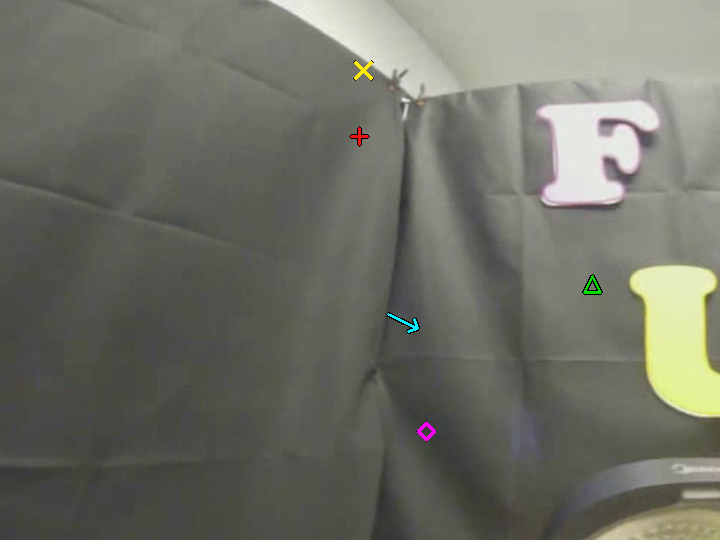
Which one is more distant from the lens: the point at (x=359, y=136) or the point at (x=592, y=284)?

The point at (x=359, y=136).

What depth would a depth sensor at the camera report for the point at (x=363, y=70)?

47.8 inches.

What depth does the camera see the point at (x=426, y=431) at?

35.7 inches.

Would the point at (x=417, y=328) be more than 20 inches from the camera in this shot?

Yes.

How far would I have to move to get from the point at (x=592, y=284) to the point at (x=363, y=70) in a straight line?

34.9 inches.

